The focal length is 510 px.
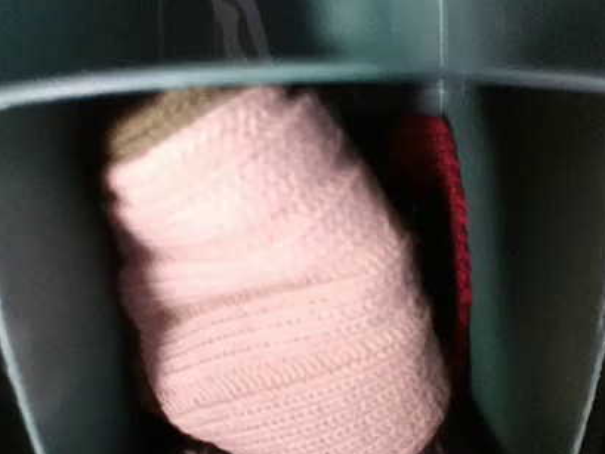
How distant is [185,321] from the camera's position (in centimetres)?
6.4

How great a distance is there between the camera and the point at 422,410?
0.220 feet

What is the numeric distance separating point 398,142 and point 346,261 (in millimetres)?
41

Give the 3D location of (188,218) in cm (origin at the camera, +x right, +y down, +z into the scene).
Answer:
(-1.4, -0.1, 6.2)

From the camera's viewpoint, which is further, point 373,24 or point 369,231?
point 373,24

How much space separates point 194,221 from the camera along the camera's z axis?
6.2cm

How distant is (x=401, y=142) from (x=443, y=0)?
0.103 feet

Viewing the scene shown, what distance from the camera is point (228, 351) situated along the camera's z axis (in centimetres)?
6.3

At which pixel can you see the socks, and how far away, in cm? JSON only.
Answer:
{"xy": [278, 337], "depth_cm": 6.3}

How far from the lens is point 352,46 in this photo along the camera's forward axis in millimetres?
98

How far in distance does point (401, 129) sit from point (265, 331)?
5.2cm

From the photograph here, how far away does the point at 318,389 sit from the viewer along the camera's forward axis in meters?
0.063

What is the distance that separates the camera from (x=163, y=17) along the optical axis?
0.095m

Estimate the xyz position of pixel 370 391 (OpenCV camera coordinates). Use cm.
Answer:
(0.9, 2.2, 6.4)

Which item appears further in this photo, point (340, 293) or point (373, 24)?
point (373, 24)

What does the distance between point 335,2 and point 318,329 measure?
67mm

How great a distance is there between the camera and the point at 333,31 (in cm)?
9.7

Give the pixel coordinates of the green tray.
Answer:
[302, 73]
